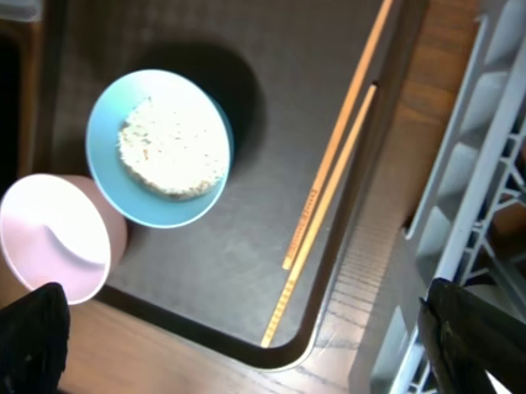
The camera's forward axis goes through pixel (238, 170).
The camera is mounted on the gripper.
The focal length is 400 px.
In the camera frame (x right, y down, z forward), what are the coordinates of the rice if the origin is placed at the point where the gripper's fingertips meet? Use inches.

(-2.1, -1.9, 9.3)

